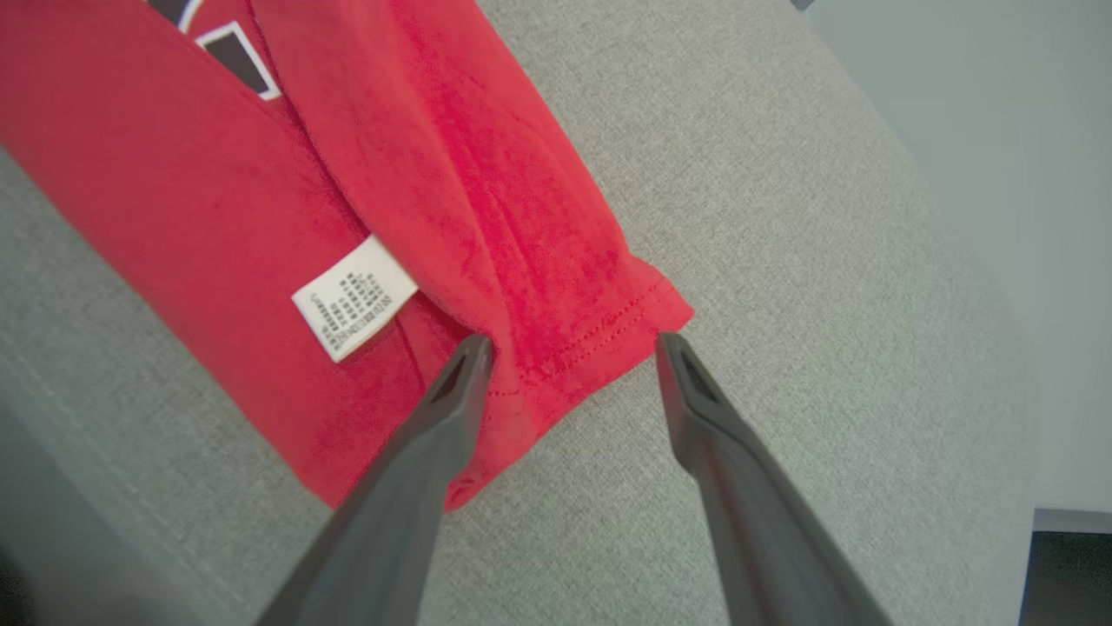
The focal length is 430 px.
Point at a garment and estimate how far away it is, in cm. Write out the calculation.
Position in the image: (486, 174)
Endpoints: (163, 318), (494, 30)
Span in pixels = sqrt((494 - 163)^2 + (318 - 30)^2) = 439 px
True span ≈ 14.3 cm
Distance from the camera = focal length * true span / span in pixels = 430 * 14.3 / 439 = 14.0 cm
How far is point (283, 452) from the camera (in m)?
0.120
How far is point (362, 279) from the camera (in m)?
0.124
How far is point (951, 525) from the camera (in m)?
0.218
